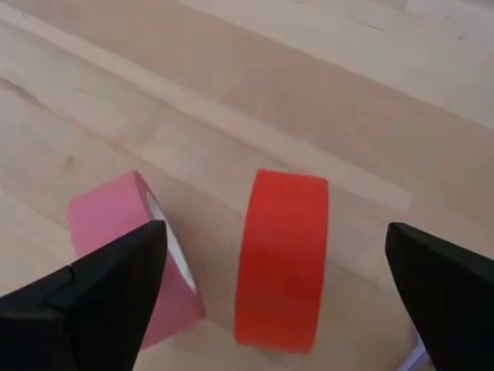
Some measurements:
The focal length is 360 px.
Which way, left or right, should you tell someone standing behind the camera and facing the same way to turn so the pink tape roll at pixel 108,213 is straight ahead? Answer: left
If the gripper's shell got scuffed by the pink tape roll at pixel 108,213, which side, left or right in the camera's view, would the scuff most likely be on? Answer: left
